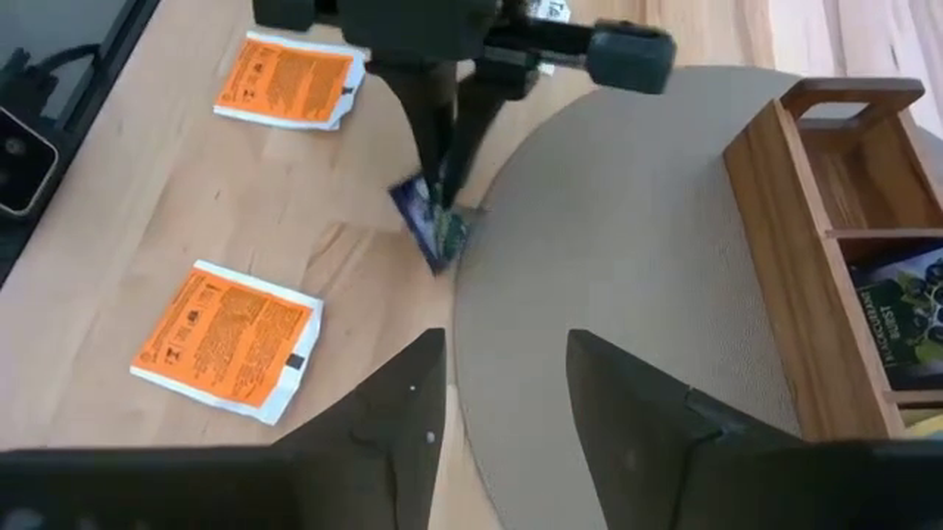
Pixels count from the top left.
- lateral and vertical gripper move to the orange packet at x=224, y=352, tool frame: 13.0 cm left, 6.6 cm down
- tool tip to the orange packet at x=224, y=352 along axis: 10.8 cm
